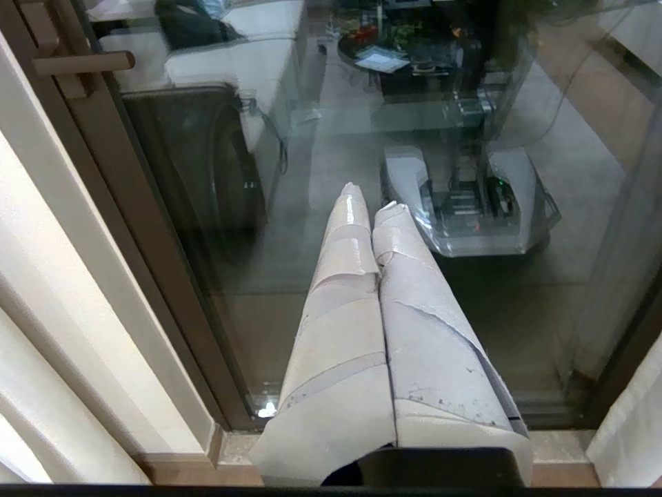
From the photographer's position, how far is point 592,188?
65.3cm

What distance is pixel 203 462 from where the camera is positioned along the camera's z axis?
110.4 cm

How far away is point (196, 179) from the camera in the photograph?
66.7 cm

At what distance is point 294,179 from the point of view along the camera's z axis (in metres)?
0.665

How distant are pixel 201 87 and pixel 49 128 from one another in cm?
18.8

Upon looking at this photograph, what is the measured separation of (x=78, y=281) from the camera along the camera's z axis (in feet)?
2.051

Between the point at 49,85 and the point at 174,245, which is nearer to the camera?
the point at 49,85

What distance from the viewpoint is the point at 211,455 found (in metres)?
1.105

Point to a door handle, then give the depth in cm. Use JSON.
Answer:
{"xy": [83, 63], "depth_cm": 49.0}

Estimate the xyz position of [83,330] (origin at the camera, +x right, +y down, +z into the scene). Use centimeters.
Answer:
(-39.7, 13.2, 71.5)

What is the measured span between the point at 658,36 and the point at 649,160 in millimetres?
172

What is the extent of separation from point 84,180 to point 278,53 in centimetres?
30.9

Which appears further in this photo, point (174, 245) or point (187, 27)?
point (174, 245)

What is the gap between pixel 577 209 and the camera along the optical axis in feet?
2.230

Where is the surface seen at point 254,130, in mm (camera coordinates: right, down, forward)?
(-103, -159, 609)

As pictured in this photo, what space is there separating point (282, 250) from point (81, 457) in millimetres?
566

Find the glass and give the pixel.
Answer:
(276, 290)

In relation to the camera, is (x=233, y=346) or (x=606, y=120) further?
(x=233, y=346)

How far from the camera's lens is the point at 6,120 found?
472 millimetres
